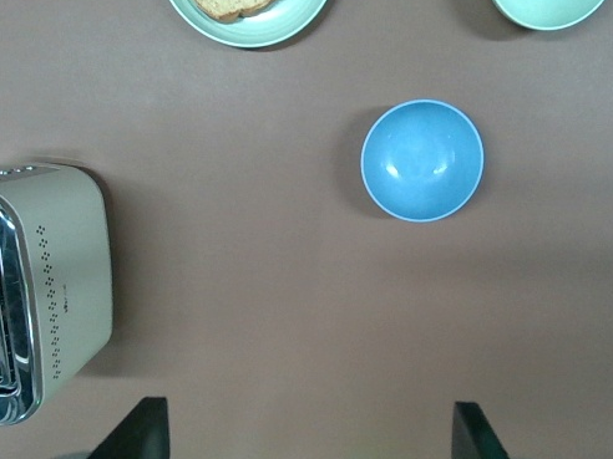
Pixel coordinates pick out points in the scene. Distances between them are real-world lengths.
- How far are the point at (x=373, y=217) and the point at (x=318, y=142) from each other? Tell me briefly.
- Roughly 4.5 inches in a straight line.
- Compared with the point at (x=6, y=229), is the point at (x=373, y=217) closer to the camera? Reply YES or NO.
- NO
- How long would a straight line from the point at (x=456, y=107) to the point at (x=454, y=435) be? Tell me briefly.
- roughly 19.1 inches
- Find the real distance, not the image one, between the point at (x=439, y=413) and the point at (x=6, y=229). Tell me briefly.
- Close to 22.0 inches.
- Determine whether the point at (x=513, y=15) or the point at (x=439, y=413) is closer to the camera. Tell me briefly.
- The point at (x=513, y=15).
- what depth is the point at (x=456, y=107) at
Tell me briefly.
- The point at (x=456, y=107) sits about 22.1 inches away.
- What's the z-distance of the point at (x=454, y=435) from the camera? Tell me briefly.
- 5.7 inches or so.
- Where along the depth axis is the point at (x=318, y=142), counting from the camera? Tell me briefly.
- 23.0 inches or so.
